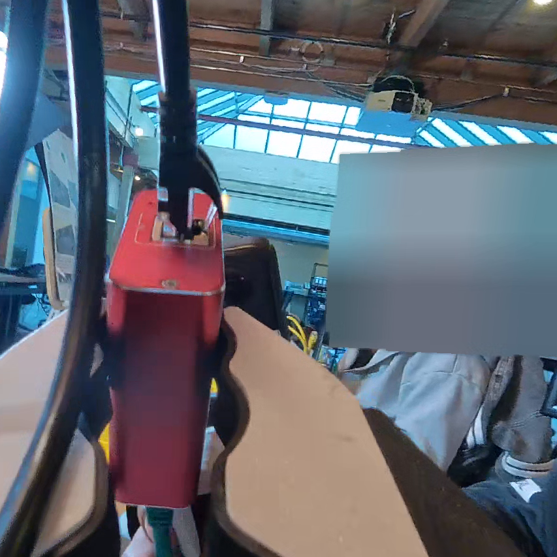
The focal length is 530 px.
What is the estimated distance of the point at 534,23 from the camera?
485.8cm

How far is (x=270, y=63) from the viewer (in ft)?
17.647

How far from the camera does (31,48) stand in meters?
0.079

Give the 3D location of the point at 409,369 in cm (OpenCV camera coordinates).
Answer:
(24.1, 18.8, 109.4)

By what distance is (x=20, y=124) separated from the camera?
0.257 ft

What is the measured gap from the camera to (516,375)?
1.059 metres

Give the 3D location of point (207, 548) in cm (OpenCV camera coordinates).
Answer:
(-1.1, 4.2, 7.5)

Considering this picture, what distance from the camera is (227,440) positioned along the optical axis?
0.101 metres

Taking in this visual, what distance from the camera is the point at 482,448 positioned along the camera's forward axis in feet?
3.385

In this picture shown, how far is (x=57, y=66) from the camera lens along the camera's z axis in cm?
495.8

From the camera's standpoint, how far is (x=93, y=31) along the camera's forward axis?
8.9cm
